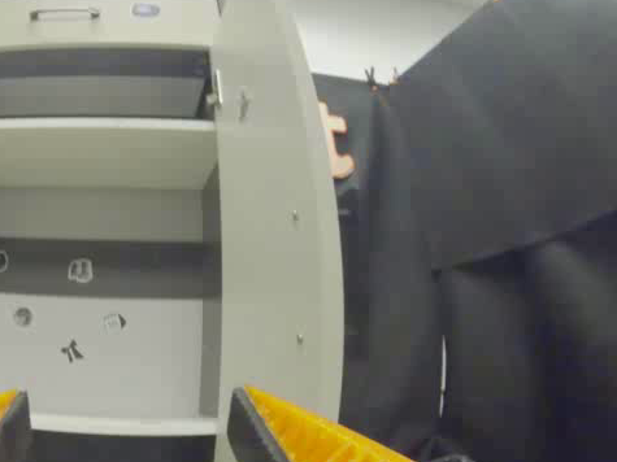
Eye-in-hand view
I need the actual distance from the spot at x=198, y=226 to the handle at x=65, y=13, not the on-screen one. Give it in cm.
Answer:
49.3 cm
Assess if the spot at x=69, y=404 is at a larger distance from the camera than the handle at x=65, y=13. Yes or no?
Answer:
Yes
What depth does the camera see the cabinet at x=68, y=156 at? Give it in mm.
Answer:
553 mm
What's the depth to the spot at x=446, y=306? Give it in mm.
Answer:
1171 mm
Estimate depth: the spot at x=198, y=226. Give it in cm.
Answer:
75.2 cm
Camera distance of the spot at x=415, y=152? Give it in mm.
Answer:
1308 mm
